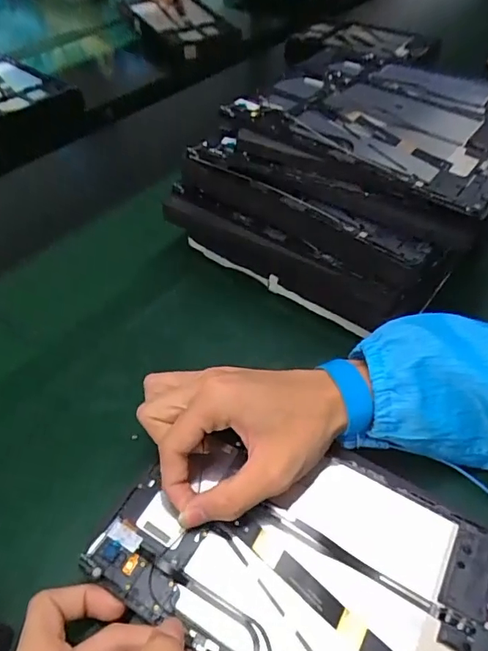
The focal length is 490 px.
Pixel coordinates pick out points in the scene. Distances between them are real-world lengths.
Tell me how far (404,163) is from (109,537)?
34.7 centimetres

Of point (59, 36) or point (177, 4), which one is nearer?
point (177, 4)

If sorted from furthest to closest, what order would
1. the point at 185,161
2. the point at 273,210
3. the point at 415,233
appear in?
the point at 185,161 → the point at 273,210 → the point at 415,233

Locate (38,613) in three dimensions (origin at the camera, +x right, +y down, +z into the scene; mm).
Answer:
(-113, 158, 268)

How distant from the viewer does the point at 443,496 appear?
0.36 m

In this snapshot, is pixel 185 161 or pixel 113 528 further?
pixel 185 161

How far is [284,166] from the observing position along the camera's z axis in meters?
0.41

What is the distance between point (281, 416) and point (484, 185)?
23.5 centimetres

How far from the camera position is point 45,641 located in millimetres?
252

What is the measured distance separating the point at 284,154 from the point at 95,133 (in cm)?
41.2

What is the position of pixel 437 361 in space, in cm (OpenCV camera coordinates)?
(12.9, 2.4, 32.5)

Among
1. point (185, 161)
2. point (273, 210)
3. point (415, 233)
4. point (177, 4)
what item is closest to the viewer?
point (415, 233)

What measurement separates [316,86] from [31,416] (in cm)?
40.4

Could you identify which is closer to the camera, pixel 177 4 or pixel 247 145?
pixel 247 145

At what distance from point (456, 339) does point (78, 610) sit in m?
0.30

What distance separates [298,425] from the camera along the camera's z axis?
312mm

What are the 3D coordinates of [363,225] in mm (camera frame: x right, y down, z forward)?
(97, -81, 392)

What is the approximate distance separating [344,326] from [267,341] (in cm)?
7.5

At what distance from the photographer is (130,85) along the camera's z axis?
1.40m

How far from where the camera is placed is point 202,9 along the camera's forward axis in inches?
37.30

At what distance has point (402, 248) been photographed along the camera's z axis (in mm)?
372

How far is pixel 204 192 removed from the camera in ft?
1.53

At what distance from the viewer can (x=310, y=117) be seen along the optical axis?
1.401ft
